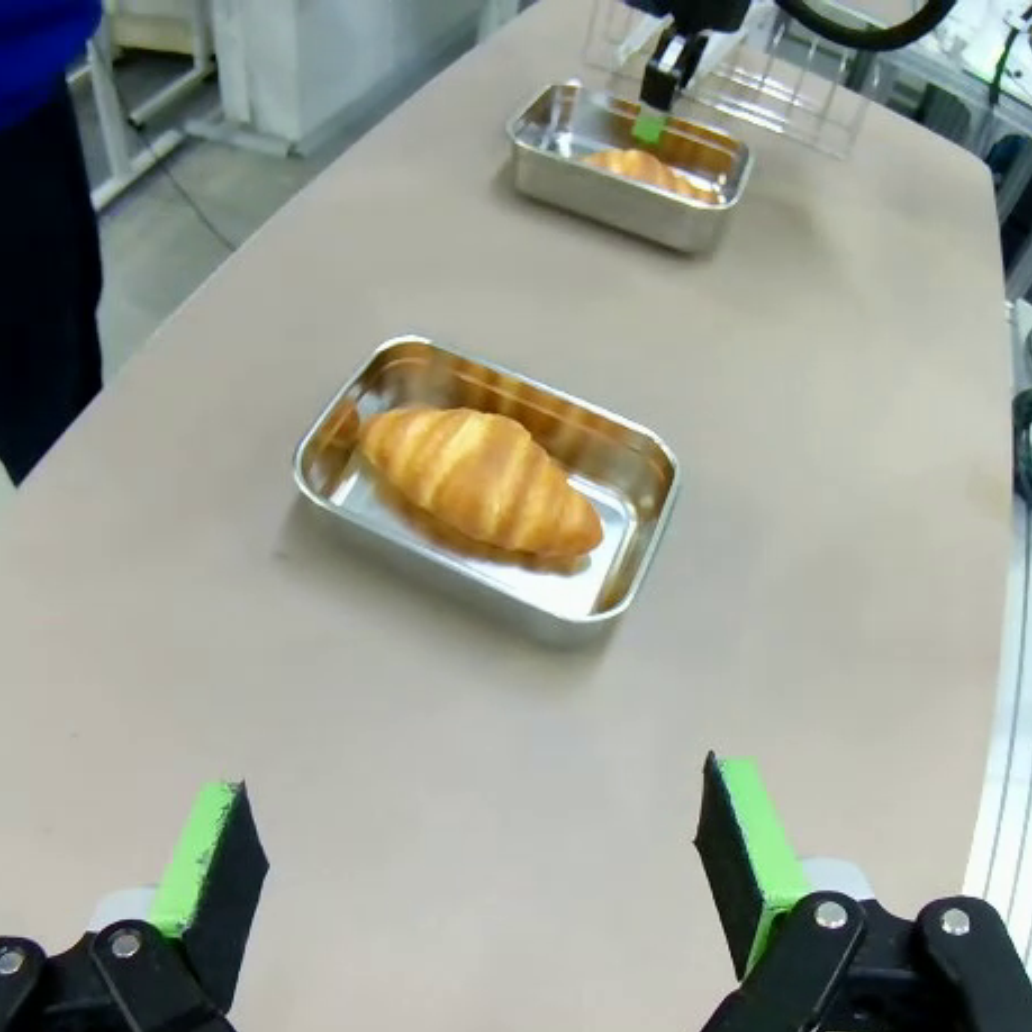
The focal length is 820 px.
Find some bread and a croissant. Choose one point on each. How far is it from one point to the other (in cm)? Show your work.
Bread: at (644, 167), depth ≈ 58.4 cm
Croissant: at (468, 466), depth ≈ 42.8 cm
Gap across the image ≈ 29.3 cm
Depth gap = 58.4 - 42.8 = 15.6 cm
Distance = sqrt(gap across the image^2 + depth gap^2) = sqrt(29.3^2 + 15.6^2) = 33.2 cm
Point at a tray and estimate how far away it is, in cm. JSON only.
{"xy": [619, 462], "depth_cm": 45.2}
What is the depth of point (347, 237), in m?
0.575
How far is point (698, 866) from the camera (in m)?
0.372
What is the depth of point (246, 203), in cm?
189.9
